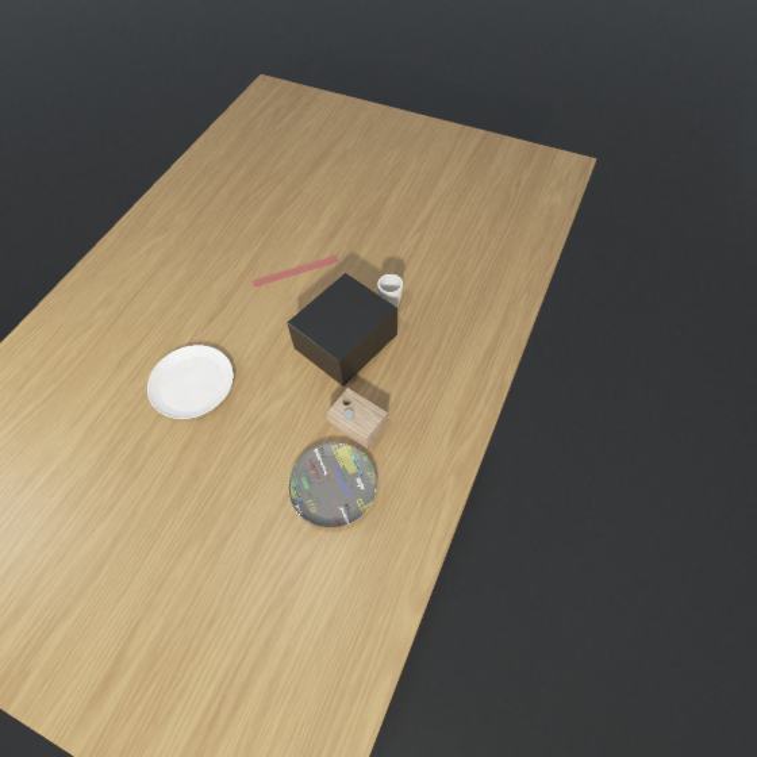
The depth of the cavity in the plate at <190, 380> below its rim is 1.0 cm.
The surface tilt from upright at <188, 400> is 90°.
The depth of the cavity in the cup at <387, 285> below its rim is 6.7 cm.
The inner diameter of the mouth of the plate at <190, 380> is 15.1 cm.
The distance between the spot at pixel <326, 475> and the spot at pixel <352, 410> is 11.4 cm.
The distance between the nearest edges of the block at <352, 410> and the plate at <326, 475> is 1.4 cm.
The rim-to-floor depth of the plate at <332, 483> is 1.1 cm.
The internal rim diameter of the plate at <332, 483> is 14.0 cm.
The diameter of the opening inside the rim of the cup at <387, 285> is 4.1 cm.
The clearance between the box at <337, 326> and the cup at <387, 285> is 1.9 cm.
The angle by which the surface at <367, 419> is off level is 0°.
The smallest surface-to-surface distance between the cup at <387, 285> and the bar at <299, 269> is 14.4 cm.
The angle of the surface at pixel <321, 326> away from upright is 90°.
